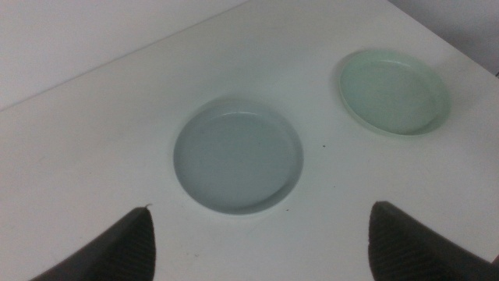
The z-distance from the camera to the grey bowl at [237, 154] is 0.525 meters.
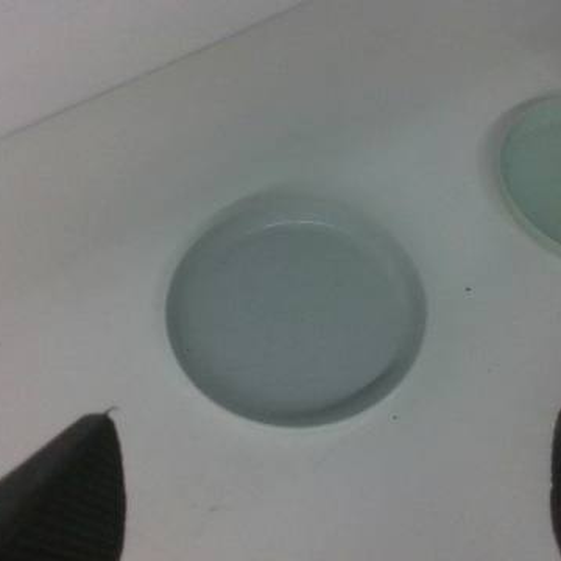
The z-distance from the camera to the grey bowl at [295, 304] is 0.525 meters.
